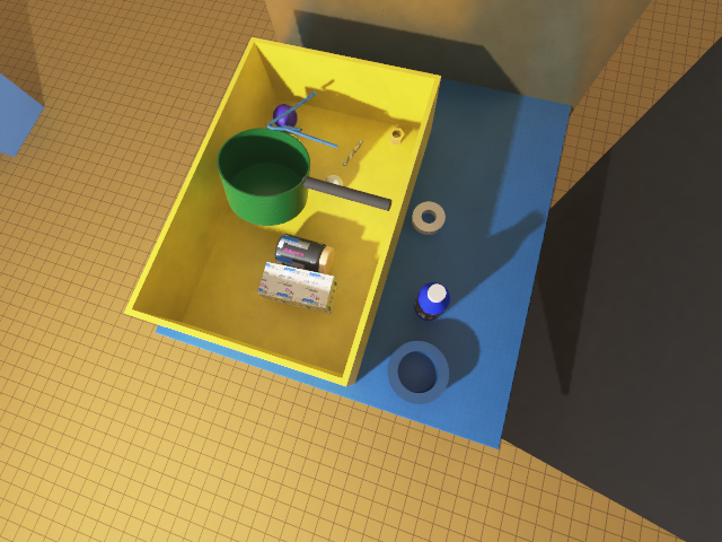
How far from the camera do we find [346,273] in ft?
2.672

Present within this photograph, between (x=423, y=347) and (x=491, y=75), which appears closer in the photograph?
(x=423, y=347)

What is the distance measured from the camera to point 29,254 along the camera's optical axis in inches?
65.14

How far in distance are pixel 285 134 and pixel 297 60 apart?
17.8 centimetres

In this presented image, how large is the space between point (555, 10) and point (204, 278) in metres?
0.868

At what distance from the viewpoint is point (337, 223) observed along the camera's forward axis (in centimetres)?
84.6

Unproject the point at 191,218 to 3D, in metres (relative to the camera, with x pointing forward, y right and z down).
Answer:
(0.741, -0.331, -0.102)

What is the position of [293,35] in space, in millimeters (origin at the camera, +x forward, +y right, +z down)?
(950, -168, -588)

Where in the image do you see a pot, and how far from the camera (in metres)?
(273, 174), 0.815 metres

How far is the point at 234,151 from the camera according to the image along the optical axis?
753 millimetres

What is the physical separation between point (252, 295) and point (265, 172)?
0.265 m

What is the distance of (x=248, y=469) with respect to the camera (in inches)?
54.06

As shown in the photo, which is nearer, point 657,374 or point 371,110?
point 657,374

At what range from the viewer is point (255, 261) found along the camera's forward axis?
83.5 cm

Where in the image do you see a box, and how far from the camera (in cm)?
(298, 287), 73.7 cm

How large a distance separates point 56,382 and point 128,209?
29.65 inches

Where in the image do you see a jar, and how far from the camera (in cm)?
[304,254], 76.4 cm

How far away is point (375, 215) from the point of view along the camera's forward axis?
0.846 metres

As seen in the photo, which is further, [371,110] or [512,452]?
[512,452]

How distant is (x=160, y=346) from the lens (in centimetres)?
151.2
